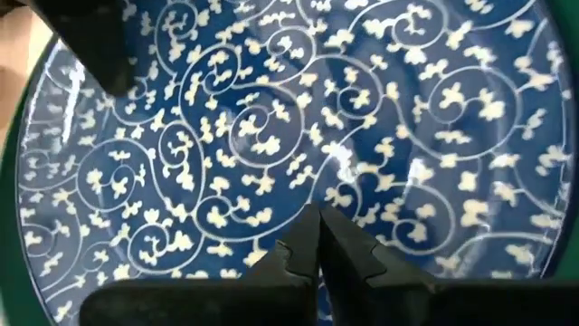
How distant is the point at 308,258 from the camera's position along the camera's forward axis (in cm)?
6.5

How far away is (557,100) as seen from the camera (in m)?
0.10

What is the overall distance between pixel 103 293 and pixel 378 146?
107 millimetres

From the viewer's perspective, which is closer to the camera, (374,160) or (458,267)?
(458,267)

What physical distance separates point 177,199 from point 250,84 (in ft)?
0.22

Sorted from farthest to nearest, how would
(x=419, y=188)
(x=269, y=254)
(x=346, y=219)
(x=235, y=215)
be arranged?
(x=235, y=215) > (x=419, y=188) > (x=346, y=219) > (x=269, y=254)

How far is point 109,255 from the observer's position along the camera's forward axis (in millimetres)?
148

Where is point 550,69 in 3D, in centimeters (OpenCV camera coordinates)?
(9.0, -3.4, 10.1)

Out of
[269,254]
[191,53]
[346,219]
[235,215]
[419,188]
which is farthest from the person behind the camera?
[191,53]

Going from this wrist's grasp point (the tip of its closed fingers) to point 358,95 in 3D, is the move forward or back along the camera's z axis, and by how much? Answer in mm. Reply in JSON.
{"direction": "forward", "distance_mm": 20}

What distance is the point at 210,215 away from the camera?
13.9 cm

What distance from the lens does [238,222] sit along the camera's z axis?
0.13 metres

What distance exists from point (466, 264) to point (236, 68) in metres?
0.13

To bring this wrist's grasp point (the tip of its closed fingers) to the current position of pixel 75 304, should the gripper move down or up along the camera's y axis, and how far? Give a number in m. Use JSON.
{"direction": "down", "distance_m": 0.049}

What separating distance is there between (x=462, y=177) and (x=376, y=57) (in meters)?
0.06

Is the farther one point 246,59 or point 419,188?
point 246,59

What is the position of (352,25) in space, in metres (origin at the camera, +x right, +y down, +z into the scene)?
(0.028, -0.064, 0.134)

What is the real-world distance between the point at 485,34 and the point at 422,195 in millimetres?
68

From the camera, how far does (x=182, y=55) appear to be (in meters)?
0.16

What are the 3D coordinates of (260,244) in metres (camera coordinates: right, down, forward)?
(-0.014, 0.034, 0.127)

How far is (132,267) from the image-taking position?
0.14 m

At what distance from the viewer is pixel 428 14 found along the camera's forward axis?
122 mm

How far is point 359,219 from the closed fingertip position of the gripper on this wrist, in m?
0.02

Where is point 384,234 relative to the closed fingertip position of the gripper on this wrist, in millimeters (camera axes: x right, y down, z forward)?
(25, 7, 1)

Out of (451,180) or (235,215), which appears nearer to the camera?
(451,180)

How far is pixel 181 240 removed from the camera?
0.459ft
